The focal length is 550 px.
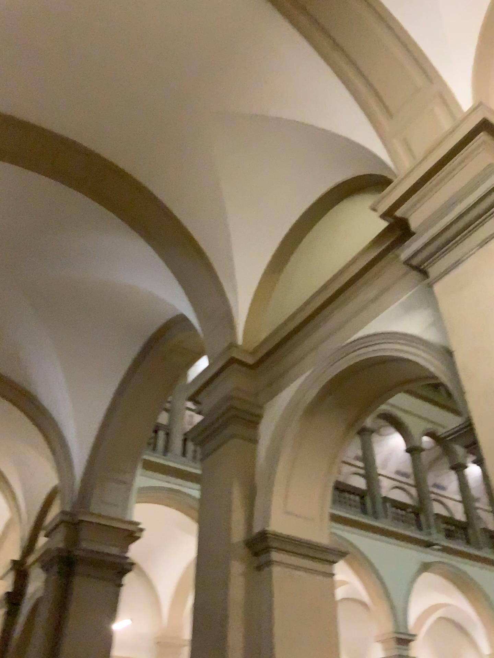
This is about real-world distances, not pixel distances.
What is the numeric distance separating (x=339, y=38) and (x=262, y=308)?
7.25ft

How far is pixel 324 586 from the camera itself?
3848 millimetres

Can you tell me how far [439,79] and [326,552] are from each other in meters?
3.33

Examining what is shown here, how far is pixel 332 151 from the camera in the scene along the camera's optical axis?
436cm

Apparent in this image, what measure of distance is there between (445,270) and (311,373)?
55.1 inches

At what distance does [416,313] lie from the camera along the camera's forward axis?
11.2ft

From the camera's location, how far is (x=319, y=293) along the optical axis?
4199 mm

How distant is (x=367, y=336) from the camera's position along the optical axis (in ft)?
12.2

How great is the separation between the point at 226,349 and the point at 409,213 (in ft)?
6.89

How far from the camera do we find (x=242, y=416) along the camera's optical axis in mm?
4570

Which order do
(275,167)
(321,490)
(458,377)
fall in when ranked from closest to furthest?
(458,377), (321,490), (275,167)

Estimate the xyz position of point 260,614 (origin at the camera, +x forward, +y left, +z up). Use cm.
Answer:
(362, -8, -188)

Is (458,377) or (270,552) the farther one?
(270,552)

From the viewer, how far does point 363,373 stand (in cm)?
393

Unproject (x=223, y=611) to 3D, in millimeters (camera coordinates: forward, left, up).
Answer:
(3660, 160, -1886)

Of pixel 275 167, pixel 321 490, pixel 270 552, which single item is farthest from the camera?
pixel 275 167

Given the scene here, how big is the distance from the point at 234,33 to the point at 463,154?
236 cm

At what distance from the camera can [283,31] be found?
430 centimetres

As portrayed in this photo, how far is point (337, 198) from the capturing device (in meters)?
4.82

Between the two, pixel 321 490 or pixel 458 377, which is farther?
pixel 321 490

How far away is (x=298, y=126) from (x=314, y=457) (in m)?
2.64

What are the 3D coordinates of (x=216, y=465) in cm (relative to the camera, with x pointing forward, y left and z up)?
(440, 25, -110)
